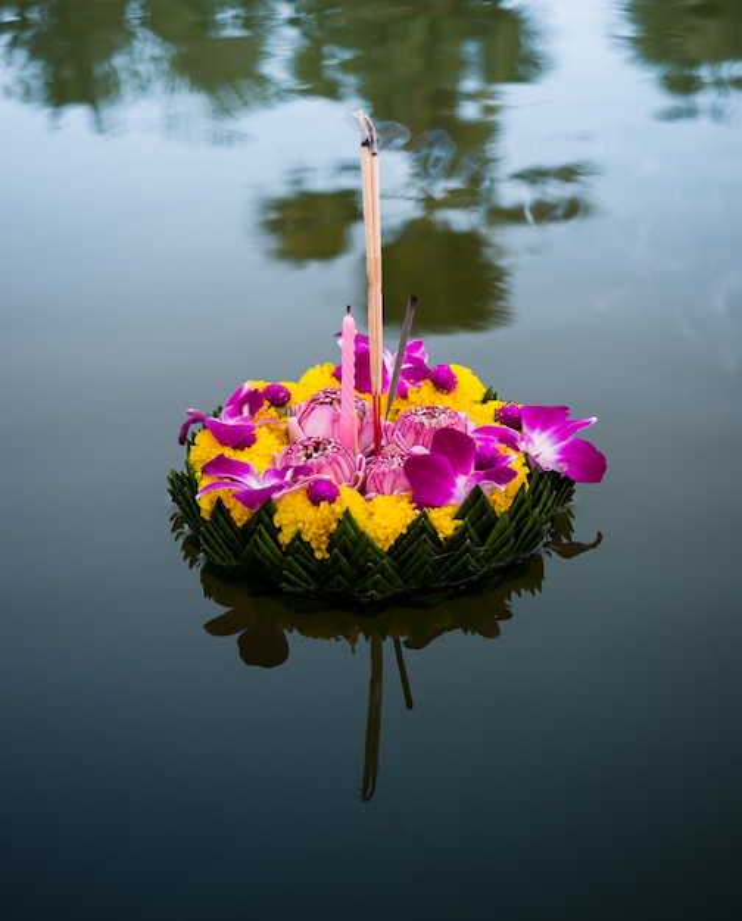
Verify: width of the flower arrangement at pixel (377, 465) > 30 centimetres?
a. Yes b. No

b. No

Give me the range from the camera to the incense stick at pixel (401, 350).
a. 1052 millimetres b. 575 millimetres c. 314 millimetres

a. 1052 millimetres

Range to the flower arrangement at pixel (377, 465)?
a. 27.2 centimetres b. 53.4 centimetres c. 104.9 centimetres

c. 104.9 centimetres

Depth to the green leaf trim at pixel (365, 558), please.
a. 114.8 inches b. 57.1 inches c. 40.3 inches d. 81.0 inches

c. 40.3 inches

